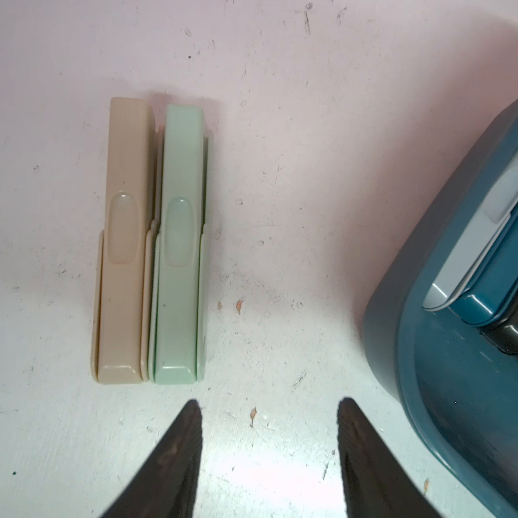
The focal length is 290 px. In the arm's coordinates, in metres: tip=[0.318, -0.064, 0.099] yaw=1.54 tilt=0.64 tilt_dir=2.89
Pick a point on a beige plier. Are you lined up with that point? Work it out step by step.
Beige plier: pixel (122, 242)
Spot straight below the gripper: (241, 363)
Error right in the picture ≈ -0.064 m
Error up in the picture ≈ 0.064 m
Picture right, in the arm's axes = (cos(yaw), sin(yaw)) = (cos(1.54), sin(1.54)) = (0.031, 1.000)
Picture up, in the arm's axes = (-sin(yaw), cos(yaw)) = (-1.000, 0.031)
Move = error right * picture right + error up * picture up = -0.064 * (0.031, 1.000) + 0.064 * (-1.000, 0.031) = (-0.066, -0.062) m
New position = tip + move = (0.318, -0.064) + (-0.066, -0.062) = (0.252, -0.126) m
Length of the move = sqrt((-0.066)^2 + (-0.062)^2) = 0.091 m
Lined up (within 0.02 m)? 0.091 >= 0.02, so no
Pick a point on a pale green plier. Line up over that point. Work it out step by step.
Pale green plier: pixel (178, 242)
Spot straight below the gripper: (241, 363)
Error right in the picture ≈ -0.036 m
Error up in the picture ≈ 0.065 m
Picture right, in the arm's axes = (cos(yaw), sin(yaw)) = (cos(1.54), sin(1.54)) = (0.031, 1.000)
Picture up, in the arm's axes = (-sin(yaw), cos(yaw)) = (-1.000, 0.031)
Move = error right * picture right + error up * picture up = -0.036 * (0.031, 1.000) + 0.065 * (-1.000, 0.031) = (-0.066, -0.034) m
New position = tip + move = (0.318, -0.064) + (-0.066, -0.034) = (0.252, -0.098) m
Length of the move = sqrt((-0.066)^2 + (-0.034)^2) = 0.074 m
Lined up to begin with (within 0.02 m)? 0.074 >= 0.02, so no
